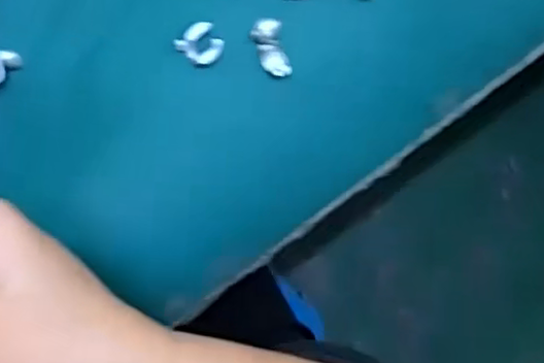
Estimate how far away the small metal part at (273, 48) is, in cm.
27.8
